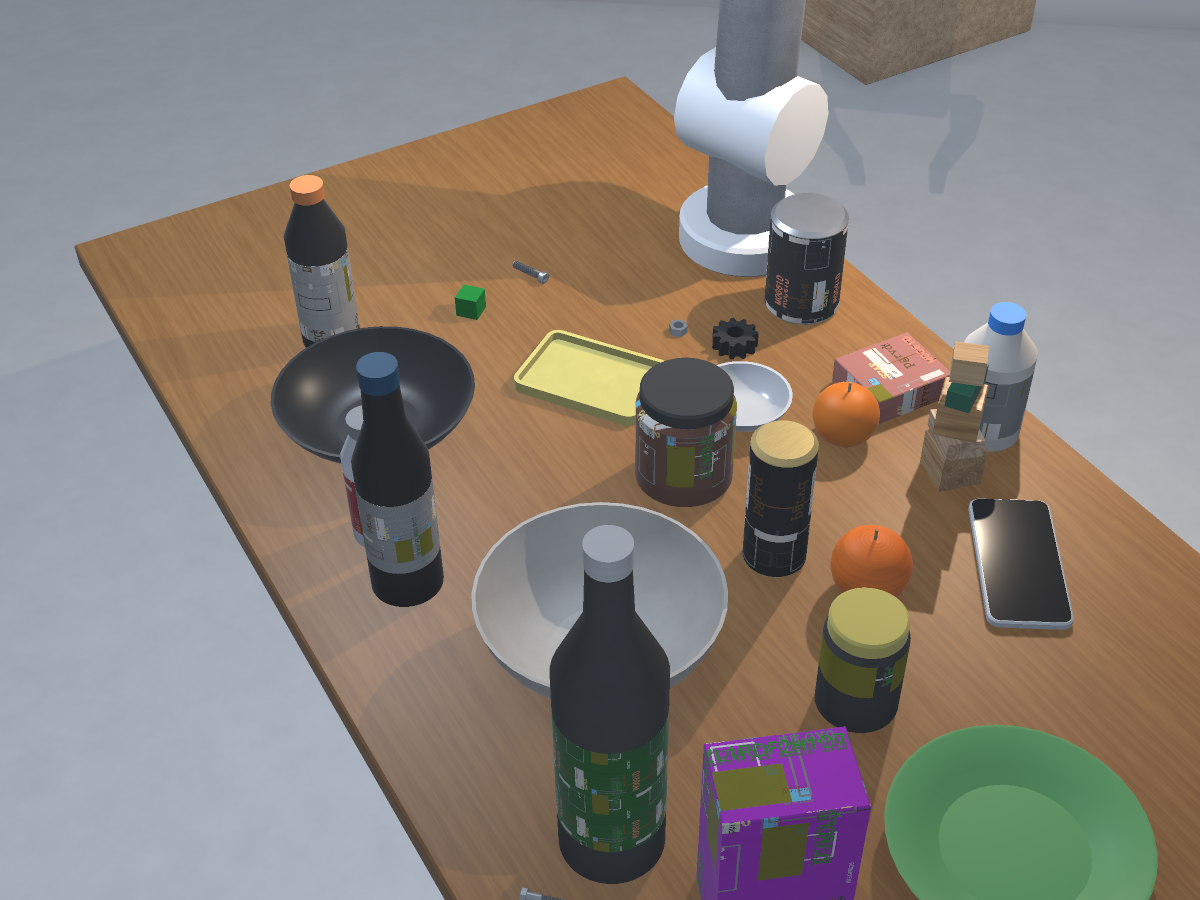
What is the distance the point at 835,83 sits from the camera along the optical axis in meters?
3.21

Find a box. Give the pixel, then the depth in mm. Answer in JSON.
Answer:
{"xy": [894, 374], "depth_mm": 1426}

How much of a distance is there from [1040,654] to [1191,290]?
1.66m

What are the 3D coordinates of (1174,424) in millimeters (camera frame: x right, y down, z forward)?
(898, -40, 2423)

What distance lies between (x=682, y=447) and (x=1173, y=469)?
1330 mm

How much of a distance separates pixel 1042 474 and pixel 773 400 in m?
0.25

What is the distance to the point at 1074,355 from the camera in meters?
2.55

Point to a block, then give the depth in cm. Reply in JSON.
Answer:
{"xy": [958, 419], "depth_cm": 130.1}

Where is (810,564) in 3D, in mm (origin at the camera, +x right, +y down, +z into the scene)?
(175, 95, 1292)

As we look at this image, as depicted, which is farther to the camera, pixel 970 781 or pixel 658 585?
pixel 658 585

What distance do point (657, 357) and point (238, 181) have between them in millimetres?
1701

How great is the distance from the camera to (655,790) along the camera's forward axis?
1.02 m

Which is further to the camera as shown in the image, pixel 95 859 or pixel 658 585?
pixel 95 859

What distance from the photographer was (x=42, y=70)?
129.33 inches

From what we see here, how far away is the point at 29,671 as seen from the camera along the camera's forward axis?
6.851 feet

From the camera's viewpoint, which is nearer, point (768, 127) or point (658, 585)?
point (658, 585)

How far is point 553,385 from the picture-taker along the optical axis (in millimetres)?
1460

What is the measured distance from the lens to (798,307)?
150.9 centimetres

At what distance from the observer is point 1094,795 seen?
3.629 feet
